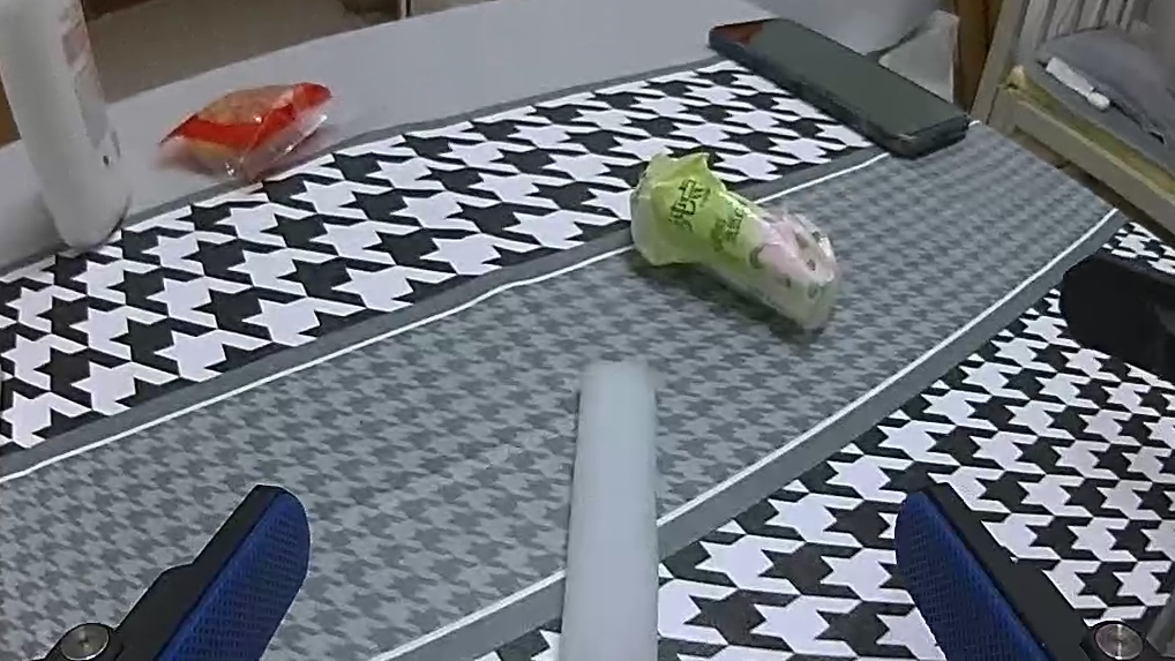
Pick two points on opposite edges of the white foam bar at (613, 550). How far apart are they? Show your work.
Real size ≈ 2.2 cm
Edges: (567, 549), (656, 552)
Size in the image = sqrt((656 - 567)^2 + (552 - 549)^2) = 89 px
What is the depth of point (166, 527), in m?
0.169
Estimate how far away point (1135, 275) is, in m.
0.103
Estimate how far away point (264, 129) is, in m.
0.296
